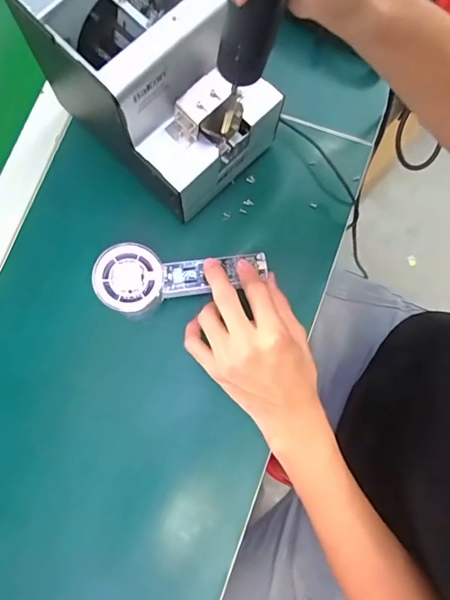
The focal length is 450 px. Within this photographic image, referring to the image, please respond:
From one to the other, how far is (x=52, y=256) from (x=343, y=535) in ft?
1.414

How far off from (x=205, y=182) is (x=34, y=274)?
263 mm

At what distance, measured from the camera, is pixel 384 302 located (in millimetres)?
591

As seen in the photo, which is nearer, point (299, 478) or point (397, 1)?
point (397, 1)

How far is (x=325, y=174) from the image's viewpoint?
445 millimetres

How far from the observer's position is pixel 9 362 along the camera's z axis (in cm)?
54.4

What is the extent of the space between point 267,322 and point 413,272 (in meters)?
1.175

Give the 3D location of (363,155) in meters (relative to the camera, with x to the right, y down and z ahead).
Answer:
(0.138, -0.146, 0.459)

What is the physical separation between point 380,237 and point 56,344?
1063 mm

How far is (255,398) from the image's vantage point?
36.3 cm

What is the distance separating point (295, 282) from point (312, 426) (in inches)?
6.01

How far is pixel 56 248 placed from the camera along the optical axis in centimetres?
54.2

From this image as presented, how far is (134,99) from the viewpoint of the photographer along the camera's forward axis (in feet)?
1.051

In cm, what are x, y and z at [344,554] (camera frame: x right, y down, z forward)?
(9.5, 20.5, 36.1)

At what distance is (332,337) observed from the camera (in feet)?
1.885

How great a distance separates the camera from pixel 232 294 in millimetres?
365

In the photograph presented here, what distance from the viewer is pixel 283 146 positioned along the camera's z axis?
0.451 metres

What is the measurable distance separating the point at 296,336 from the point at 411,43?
0.714 feet

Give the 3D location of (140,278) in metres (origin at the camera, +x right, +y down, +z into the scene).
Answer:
(-0.071, -0.017, 0.370)

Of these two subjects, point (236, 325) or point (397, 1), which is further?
point (236, 325)
